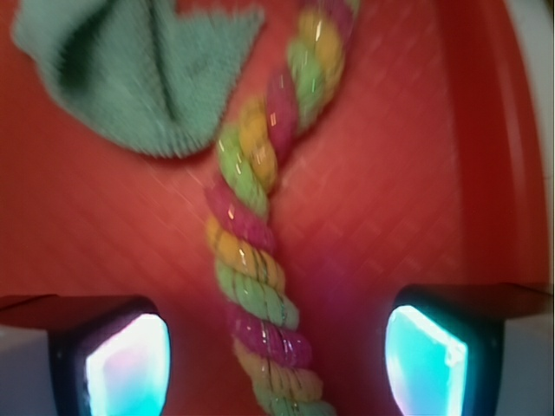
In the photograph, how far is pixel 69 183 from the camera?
0.099 meters

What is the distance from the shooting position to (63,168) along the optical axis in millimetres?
99

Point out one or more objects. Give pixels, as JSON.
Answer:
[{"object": "rope", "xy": [259, 261]}]

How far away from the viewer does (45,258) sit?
0.325ft

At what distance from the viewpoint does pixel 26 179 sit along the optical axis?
0.099 m

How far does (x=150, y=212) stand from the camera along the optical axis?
9.9 cm

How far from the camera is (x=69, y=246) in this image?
9.9 centimetres
